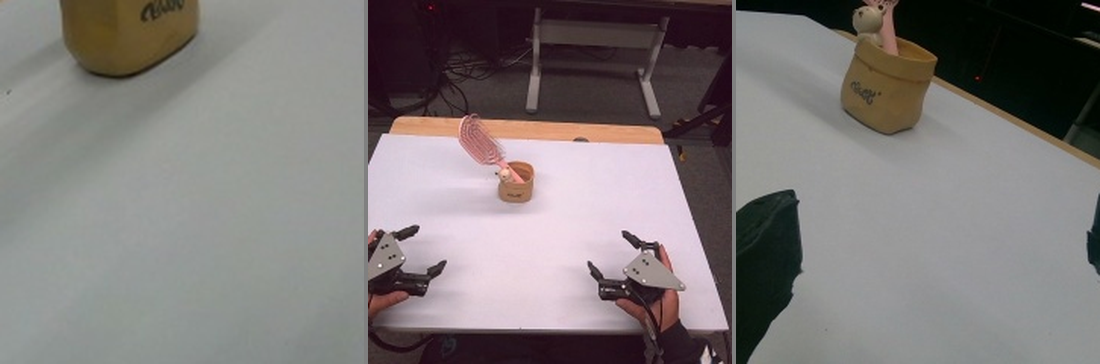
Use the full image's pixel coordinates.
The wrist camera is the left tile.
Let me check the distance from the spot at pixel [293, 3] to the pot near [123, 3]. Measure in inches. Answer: ~4.9 in
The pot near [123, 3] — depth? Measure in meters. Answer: ~0.267 m
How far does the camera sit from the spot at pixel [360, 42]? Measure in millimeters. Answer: ~285 mm
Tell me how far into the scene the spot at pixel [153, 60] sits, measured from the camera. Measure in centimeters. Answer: ~29.3 cm
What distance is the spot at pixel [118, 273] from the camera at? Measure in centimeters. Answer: ~18.4 cm
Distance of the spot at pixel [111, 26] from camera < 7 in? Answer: no
